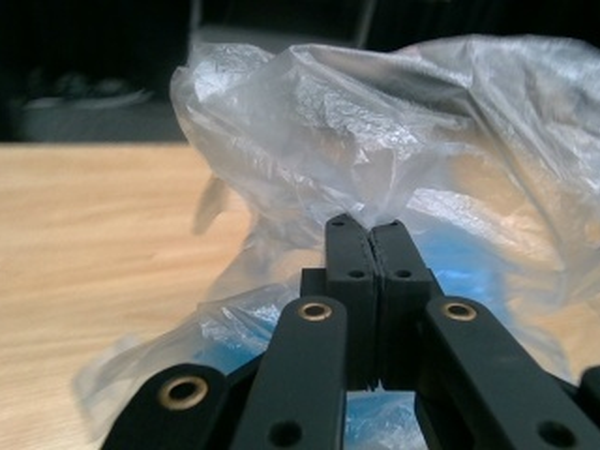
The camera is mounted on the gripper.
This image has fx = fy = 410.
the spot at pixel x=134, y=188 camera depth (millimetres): 407
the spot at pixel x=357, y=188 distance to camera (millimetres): 128
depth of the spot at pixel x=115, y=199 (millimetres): 389
